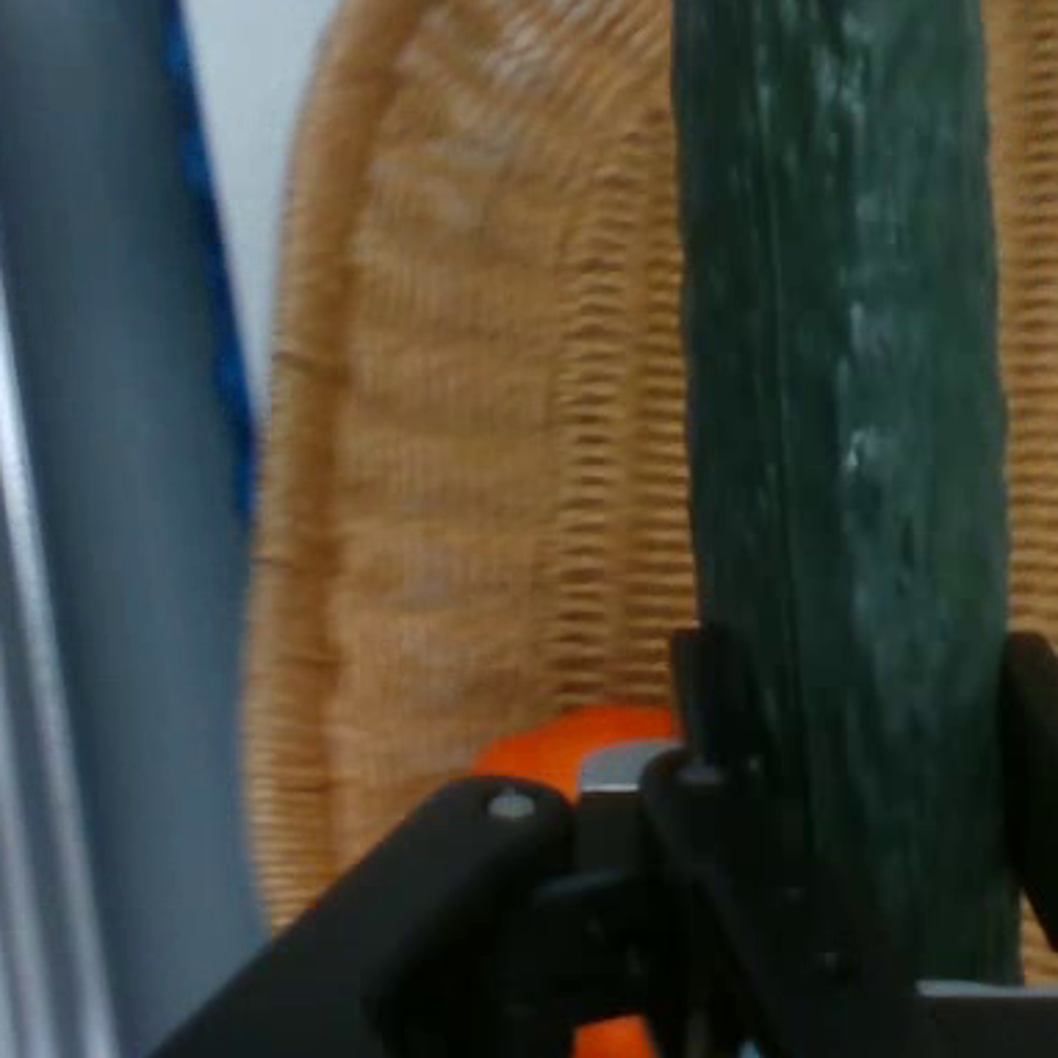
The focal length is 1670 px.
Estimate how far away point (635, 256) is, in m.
0.428
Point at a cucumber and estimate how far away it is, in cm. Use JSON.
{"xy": [846, 369], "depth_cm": 15.4}
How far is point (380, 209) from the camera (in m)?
0.405
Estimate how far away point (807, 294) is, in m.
0.155
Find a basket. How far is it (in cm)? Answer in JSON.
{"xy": [447, 452], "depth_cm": 41.5}
